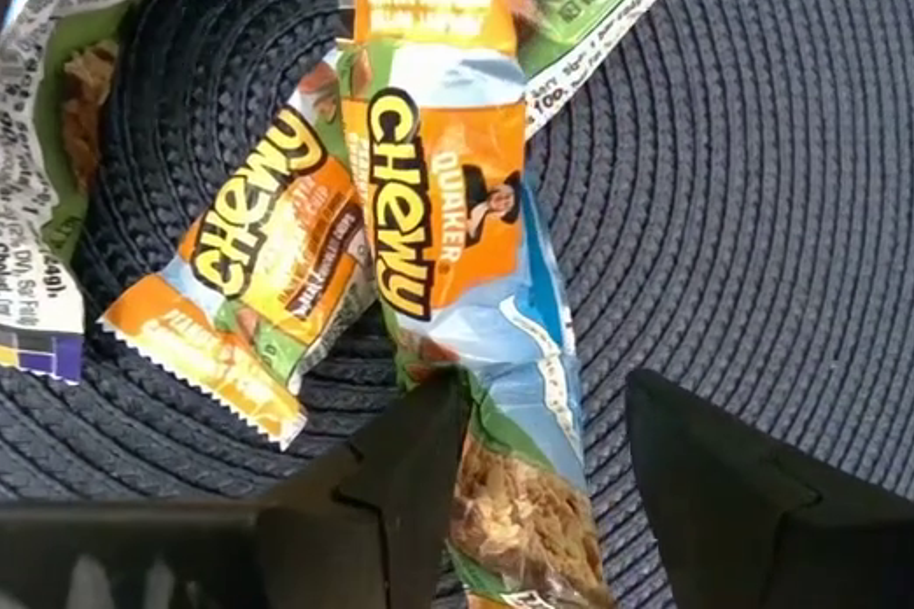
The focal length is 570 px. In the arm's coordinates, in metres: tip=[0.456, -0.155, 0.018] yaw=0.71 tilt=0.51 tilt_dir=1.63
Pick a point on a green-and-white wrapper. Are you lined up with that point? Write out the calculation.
Green-and-white wrapper: at (9, 174)
Spot straight below the gripper: (546, 399)
Error right in the image ≈ -0.091 m
Error up in the image ≈ 0.039 m
Image right, in the arm's axes = (cos(yaw), sin(yaw)) = (cos(0.71), sin(0.71)) = (0.758, 0.652)
Image up, in the arm's axes = (-sin(yaw), cos(yaw)) = (-0.652, 0.758)
Move = error right * image right + error up * image up = -0.091 * (0.758, 0.652) + 0.039 * (-0.652, 0.758) = (-0.094, -0.030) m
Goal = tip + move = (0.456, -0.155) + (-0.094, -0.030) = (0.362, -0.185) m
Length of the move = sqrt((-0.094)^2 + (-0.030)^2) = 0.099 m
Lined up (within 0.02 m)? 0.099 >= 0.02, so no
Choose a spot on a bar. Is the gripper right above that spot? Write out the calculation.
Bar: at (457, 294)
Spot straight below the gripper: (546, 399)
Error right in the image ≈ -0.021 m
Error up in the image ≈ 0.019 m
Image right, in the arm's axes = (cos(yaw), sin(yaw)) = (cos(0.71), sin(0.71)) = (0.758, 0.652)
Image up, in the arm's axes = (-sin(yaw), cos(yaw)) = (-0.652, 0.758)
Move = error right * image right + error up * image up = -0.021 * (0.758, 0.652) + 0.019 * (-0.652, 0.758) = (-0.028, 0.001) m
Goal = tip + move = (0.456, -0.155) + (-0.028, 0.001) = (0.428, -0.154) m
Length of the move = sqrt((-0.028)^2 + 0.001^2) = 0.028 m
Lined up (within 0.02 m)? 0.028 >= 0.02, so no
